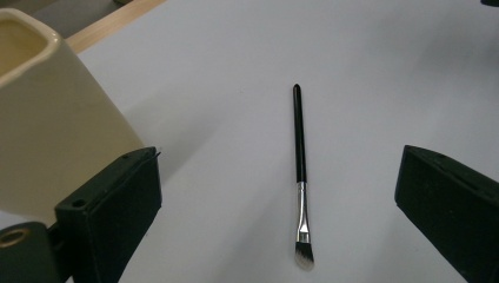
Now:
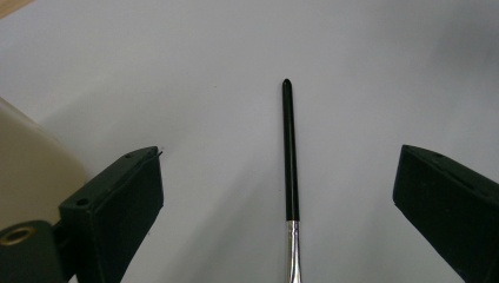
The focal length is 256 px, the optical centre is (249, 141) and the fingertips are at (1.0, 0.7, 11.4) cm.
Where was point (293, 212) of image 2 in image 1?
[302, 177]
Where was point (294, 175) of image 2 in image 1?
[303, 152]
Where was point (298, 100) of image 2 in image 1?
[307, 102]
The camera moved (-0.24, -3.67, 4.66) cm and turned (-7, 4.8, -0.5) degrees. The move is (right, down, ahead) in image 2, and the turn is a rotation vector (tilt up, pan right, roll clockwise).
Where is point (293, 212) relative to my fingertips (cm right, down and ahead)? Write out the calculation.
Match in image 1: (302, 177)
Lens distortion: small
With the camera's turn undone = (302, 177) rotated by (7, -4.8, 0.5) degrees = (279, 146)
Parallax in y = 146 − 212 = -66 px
Pixels from centre = 146 − 141 = 5 px
Depth = (focal length × move down − pixels from centre × move ahead) / parallax = (256 × (-3.67) − 5 × 4.66) / (-66) = (-939.52 − 23.3) / (-66) = -962.82 / (-66) = 14.6 cm
Right of the camera = (x − centre x) × depth / focal length = (293 − 249) × 14.6 / 256 = 2.5 cm
Down from the camera = (y − centre y) × depth / focal length = (212 − 141) × 14.6 / 256 = 4.0 cm
Offset = (right, down, depth) − fingertips = (2.5, 4.0, 14.6) − (1.0, 0.7, 11.4) = (1.5, 3.3, 3.2) cm
Is that point where the fingertips would close? no
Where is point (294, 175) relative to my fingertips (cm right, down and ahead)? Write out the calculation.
Match in image 1: (303, 152)
Lens distortion: small
With the camera's turn undone = (303, 152) rotated by (7, -4.8, 0.5) degrees = (281, 121)
Parallax in y = 121 − 175 = -54 px
Pixels from centre = 121 − 141 = -20 px
Depth = (focal length × move down − pixels from centre × move ahead) / parallax = (256 × (-3.67) − (-20) × 4.66) / (-54) = (-939.52 − (-93.2)) / (-54) = -846.32 / (-54) = 15.7 cm
Right of the camera = (x − centre x) × depth / focal length = (294 − 249) × 15.7 / 256 = 2.8 cm
Down from the camera = (y − centre y) × depth / focal length = (175 − 141) × 15.7 / 256 = 2.1 cm
Offset = (right, down, depth) − fingertips = (2.8, 2.1, 15.7) − (1.0, 0.7, 11.4) = (1.8, 1.4, 4.3) cm
Is that point where the fingertips would close? no
